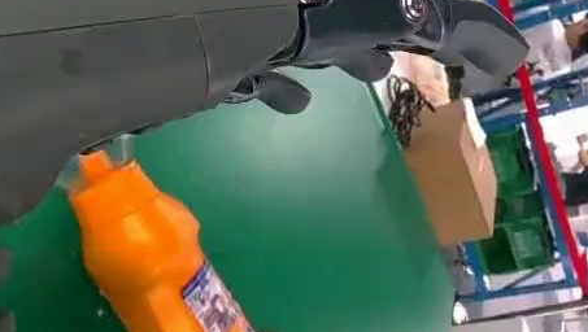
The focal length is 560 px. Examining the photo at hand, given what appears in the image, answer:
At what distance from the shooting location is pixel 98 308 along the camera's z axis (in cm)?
38.5

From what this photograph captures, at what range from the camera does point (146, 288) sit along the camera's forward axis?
35.5 cm

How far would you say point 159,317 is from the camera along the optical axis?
0.358 m

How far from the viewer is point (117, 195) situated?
356 mm

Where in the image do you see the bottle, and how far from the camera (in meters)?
(162,285), 0.358 meters

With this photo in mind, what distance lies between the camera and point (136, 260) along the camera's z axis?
35.0 cm

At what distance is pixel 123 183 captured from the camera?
35.9 cm
